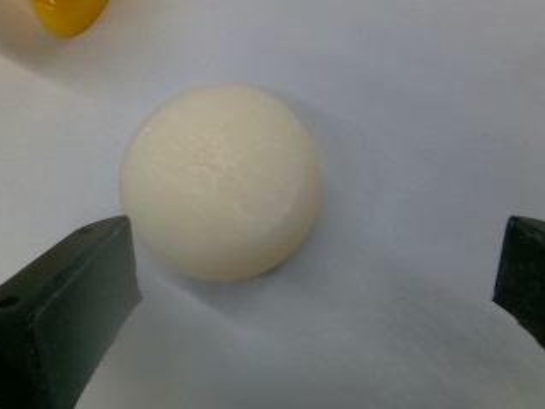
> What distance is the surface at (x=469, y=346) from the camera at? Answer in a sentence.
It's about 125 mm away.
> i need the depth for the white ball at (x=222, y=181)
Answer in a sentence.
The camera is 114 mm from the white ball at (x=222, y=181).
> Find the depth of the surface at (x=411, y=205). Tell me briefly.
Looks like 141 mm.
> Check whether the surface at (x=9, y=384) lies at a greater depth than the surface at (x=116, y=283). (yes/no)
No
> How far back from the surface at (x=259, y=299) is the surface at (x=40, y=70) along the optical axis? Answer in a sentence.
My estimate is 42 mm.
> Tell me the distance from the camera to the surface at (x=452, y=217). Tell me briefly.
Depth: 138 mm.
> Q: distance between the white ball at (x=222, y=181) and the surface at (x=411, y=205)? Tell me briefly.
Around 74 mm, point to point.
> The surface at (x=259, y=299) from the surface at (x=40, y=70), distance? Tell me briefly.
roughly 152 mm
